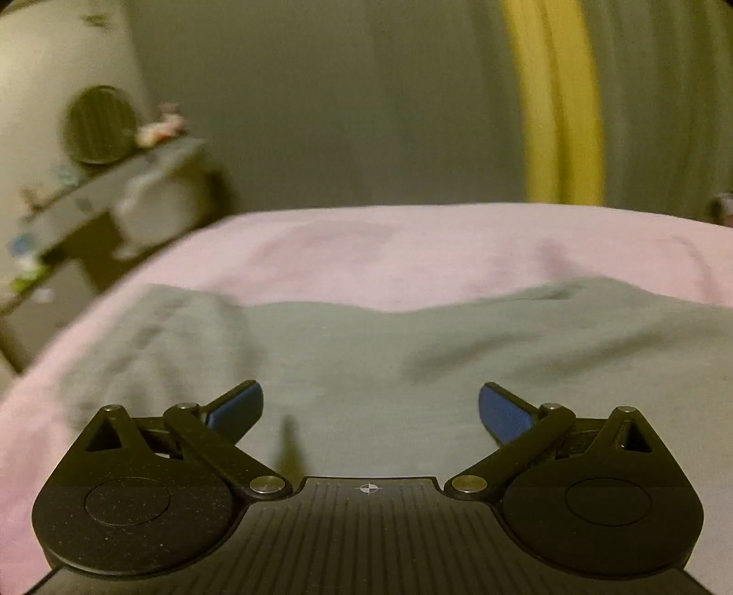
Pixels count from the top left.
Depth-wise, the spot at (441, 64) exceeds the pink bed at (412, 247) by 0.537 m.
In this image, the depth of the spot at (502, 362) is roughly 0.175 m.
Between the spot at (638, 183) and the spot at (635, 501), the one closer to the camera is the spot at (635, 501).
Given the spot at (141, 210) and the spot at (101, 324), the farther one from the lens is the spot at (141, 210).
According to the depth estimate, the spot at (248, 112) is 1.160 m from the camera.
